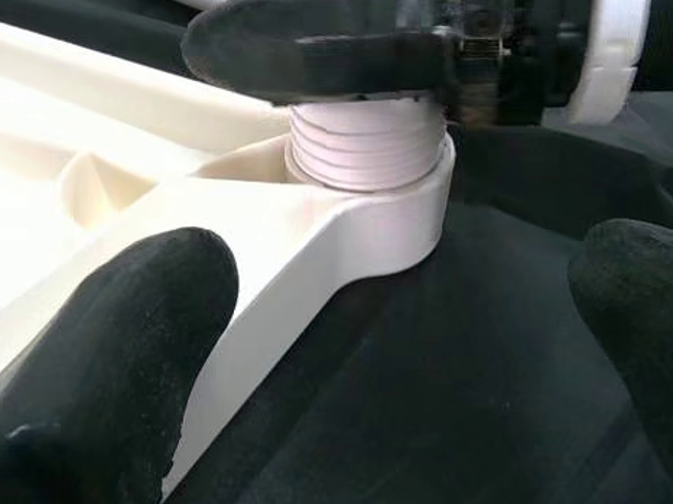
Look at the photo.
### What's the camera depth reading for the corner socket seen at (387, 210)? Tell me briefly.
Roughly 17.2cm.

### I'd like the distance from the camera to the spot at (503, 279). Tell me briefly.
18.6cm from the camera.

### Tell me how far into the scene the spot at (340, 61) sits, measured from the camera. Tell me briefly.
Depth: 12.2cm.

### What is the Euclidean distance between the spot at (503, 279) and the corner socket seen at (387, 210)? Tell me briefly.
Roughly 4.6cm.

